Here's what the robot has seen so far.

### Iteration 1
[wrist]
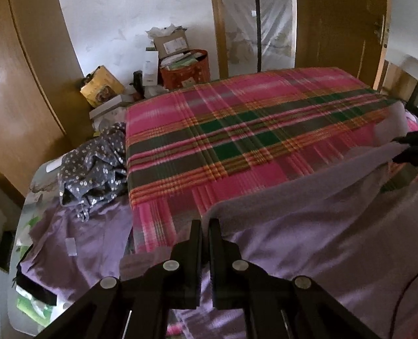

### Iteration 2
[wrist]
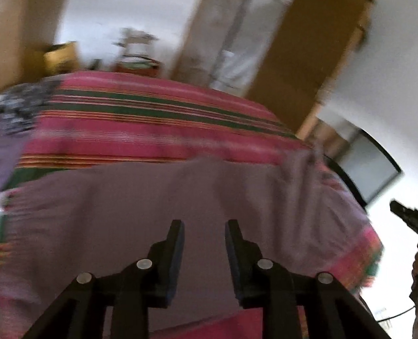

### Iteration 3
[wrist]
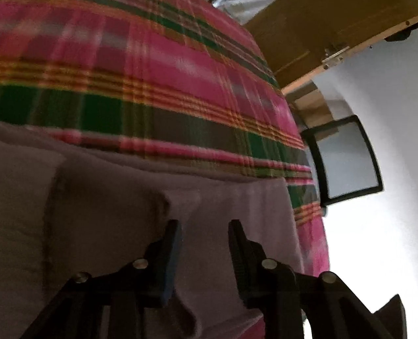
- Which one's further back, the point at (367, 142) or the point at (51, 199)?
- The point at (367, 142) is further away.
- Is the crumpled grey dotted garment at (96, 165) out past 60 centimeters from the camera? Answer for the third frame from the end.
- No.
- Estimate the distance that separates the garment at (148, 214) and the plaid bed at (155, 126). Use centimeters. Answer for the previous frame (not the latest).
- Somewhere around 21.7 centimeters.
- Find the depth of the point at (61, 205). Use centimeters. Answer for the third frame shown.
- Approximately 8.6 centimeters.
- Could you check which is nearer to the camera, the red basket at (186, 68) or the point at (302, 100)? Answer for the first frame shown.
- The point at (302, 100) is closer to the camera.
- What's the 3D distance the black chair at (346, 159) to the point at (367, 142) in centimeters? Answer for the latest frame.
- Best guess: 15.2 centimeters.
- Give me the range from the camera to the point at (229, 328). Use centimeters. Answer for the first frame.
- Somewhere near 14.9 centimeters.
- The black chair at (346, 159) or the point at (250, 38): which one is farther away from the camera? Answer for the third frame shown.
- The black chair at (346, 159) is the more distant one.
